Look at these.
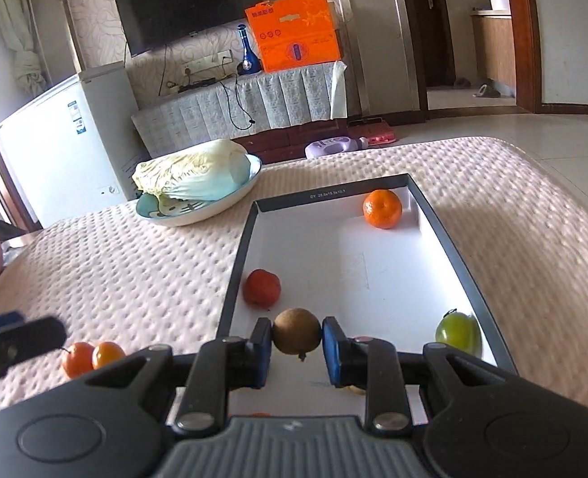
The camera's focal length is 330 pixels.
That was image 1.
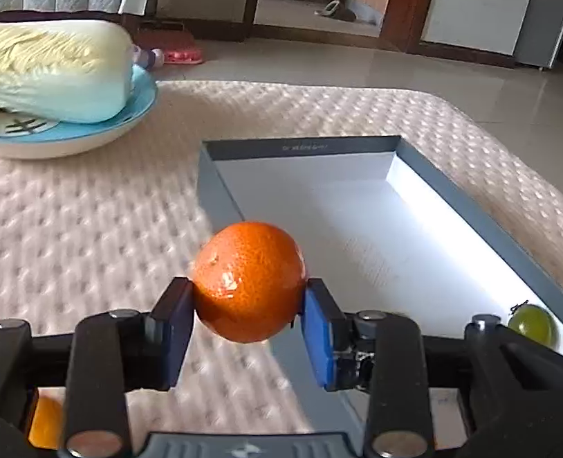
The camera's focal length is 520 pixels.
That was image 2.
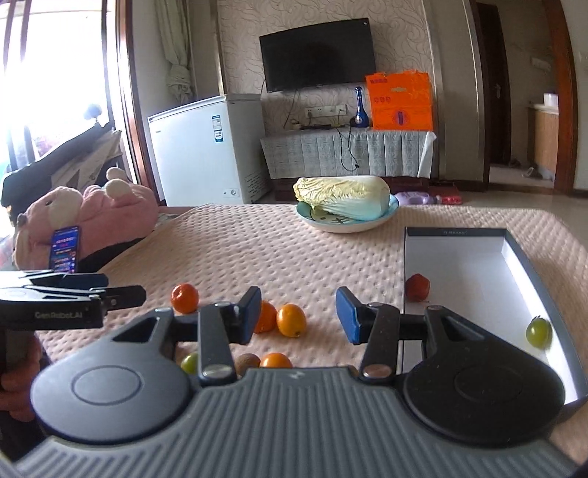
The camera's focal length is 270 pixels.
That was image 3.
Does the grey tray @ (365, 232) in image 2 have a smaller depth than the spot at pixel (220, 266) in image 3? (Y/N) Y
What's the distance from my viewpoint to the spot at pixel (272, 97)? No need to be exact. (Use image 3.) 218 cm
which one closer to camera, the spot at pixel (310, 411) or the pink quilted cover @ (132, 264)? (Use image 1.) the spot at pixel (310, 411)
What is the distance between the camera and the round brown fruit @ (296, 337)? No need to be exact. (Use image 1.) 12 cm
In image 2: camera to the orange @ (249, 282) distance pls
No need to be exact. 14 cm
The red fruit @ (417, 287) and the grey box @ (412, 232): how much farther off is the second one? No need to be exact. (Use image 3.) 10 cm
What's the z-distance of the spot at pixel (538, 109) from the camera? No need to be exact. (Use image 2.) 246 cm
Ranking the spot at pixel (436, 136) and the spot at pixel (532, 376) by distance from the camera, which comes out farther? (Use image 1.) the spot at pixel (436, 136)
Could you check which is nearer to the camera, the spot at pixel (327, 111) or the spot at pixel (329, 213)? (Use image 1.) the spot at pixel (329, 213)
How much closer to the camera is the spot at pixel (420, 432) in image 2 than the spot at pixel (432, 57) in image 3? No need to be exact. 152 cm
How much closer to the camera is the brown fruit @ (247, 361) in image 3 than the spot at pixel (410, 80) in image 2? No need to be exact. 209 cm
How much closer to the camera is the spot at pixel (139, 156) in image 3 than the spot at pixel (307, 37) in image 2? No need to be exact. 38 cm
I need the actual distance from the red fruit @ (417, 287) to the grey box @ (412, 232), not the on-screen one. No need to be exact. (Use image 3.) 12 cm
